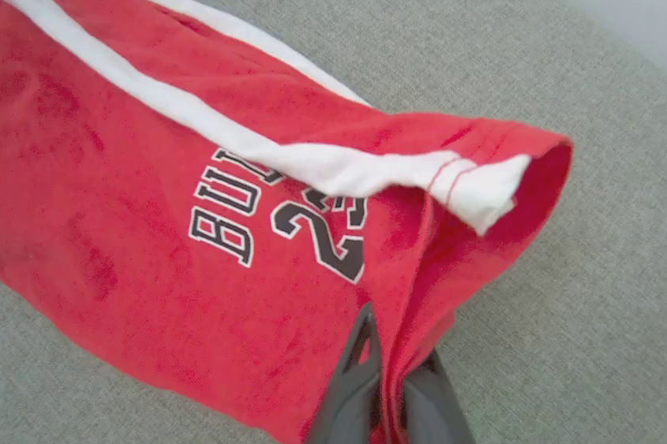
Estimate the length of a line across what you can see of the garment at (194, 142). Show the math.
Real size: about 15.0 cm
Endpoints: (87, 350), (254, 29)
Size in the image = sqrt((254 - 87)^2 + (350 - 29)^2) = 362 px
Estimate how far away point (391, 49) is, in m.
0.200
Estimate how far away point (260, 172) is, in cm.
13.3
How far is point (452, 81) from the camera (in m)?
0.198
